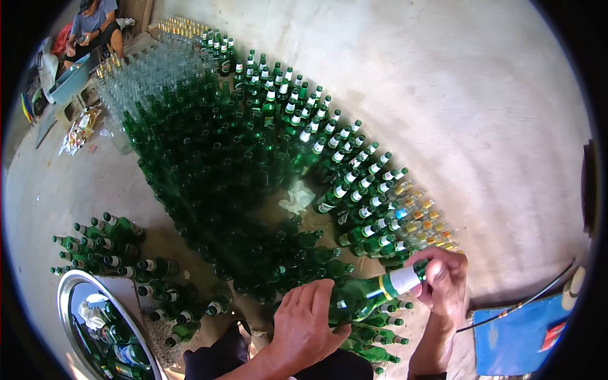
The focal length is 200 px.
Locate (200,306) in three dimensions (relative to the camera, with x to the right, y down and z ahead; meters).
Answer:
(-0.334, 0.394, 0.505)

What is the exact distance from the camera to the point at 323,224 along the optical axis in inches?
32.92

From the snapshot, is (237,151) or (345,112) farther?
(345,112)

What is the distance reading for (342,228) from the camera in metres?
0.78

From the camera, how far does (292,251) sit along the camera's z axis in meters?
0.61

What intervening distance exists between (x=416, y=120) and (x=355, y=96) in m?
0.29

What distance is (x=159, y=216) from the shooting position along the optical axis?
0.67m

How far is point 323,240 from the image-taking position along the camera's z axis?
82.1 cm

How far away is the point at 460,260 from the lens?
174 millimetres

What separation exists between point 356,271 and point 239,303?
0.54 meters

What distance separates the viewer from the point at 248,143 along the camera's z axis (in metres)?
0.72

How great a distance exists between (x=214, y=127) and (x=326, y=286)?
724 mm

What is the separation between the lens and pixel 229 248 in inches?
27.27

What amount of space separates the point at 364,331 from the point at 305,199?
615 millimetres

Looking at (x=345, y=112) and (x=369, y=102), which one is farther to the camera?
(x=345, y=112)

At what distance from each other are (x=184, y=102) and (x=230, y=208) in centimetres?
57.5

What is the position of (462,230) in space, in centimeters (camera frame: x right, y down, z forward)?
(86.6, 22.1, 74.8)

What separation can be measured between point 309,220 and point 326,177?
0.638 feet

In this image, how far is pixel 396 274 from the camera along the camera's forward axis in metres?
0.20

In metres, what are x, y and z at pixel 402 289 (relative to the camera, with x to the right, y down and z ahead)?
(0.125, 0.123, 0.190)
